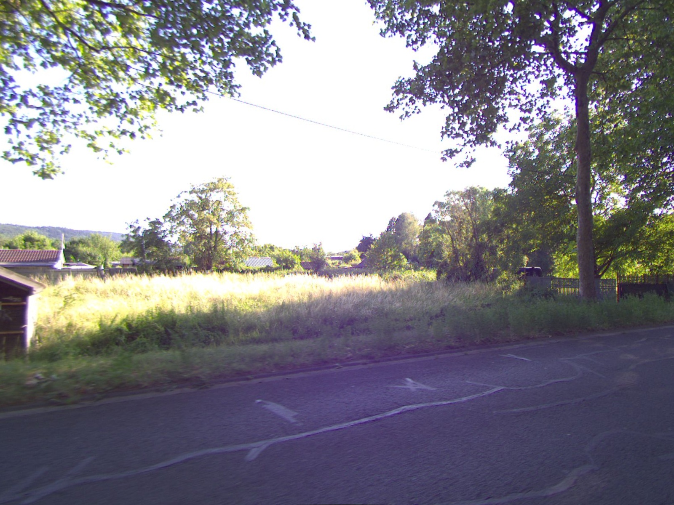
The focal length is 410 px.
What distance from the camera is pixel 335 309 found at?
16.6 meters

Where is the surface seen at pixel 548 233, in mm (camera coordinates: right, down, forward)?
(13353, -1120, 25868)

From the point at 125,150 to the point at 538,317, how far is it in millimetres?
8999

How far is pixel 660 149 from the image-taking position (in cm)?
1869

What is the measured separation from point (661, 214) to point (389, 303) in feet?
64.0

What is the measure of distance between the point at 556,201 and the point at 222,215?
32226 millimetres

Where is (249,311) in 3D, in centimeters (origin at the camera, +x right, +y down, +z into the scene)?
(-339, 219, 1609)

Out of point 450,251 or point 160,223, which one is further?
point 160,223

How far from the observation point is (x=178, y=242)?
139 ft

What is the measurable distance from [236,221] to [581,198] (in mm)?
37911

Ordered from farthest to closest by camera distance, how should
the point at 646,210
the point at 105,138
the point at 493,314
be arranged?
the point at 646,210 → the point at 105,138 → the point at 493,314

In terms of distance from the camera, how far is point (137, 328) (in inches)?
485

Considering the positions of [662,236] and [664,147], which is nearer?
[664,147]

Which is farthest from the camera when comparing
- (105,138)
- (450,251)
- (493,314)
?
(450,251)

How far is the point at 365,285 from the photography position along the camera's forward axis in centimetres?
2424

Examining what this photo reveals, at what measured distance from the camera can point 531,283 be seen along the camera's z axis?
1007 inches

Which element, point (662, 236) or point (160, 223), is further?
point (160, 223)

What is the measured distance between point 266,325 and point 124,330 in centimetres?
420

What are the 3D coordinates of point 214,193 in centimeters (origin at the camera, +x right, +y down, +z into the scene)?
(-1294, -595, 4421)

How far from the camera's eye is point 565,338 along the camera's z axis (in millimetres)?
7509

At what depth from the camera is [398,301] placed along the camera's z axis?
65.9 feet

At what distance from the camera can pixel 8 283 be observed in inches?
429

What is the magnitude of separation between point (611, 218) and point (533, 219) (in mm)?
4231
